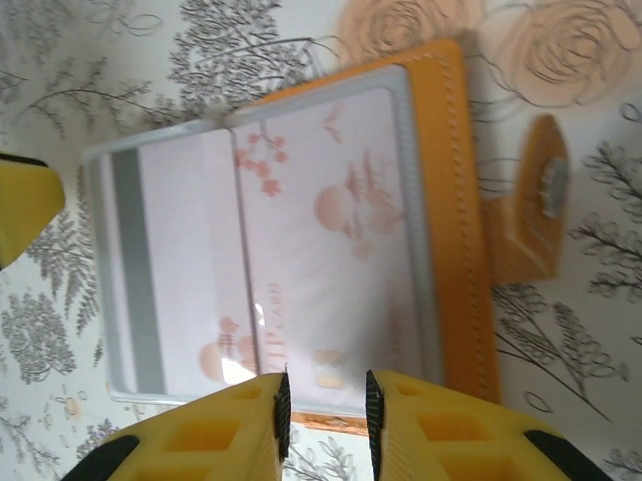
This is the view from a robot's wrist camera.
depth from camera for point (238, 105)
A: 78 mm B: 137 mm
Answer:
B
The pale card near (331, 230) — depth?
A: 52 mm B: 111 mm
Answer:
B
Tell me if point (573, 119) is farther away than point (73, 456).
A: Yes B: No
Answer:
B
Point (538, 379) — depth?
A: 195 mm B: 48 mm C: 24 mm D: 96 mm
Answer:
D
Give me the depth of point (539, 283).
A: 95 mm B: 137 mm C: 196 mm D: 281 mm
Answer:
A
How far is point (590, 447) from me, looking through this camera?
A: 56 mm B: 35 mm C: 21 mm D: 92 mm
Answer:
D
